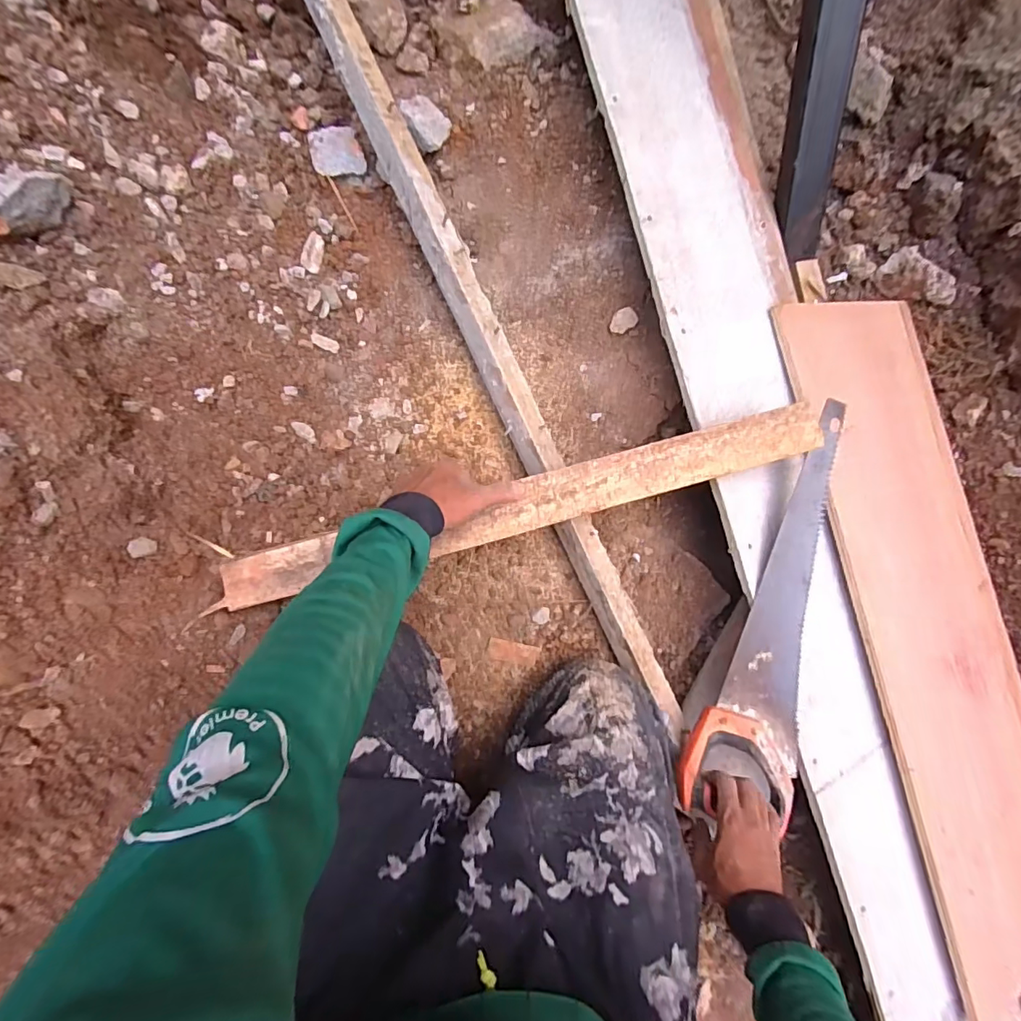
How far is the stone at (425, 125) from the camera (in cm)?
65.3
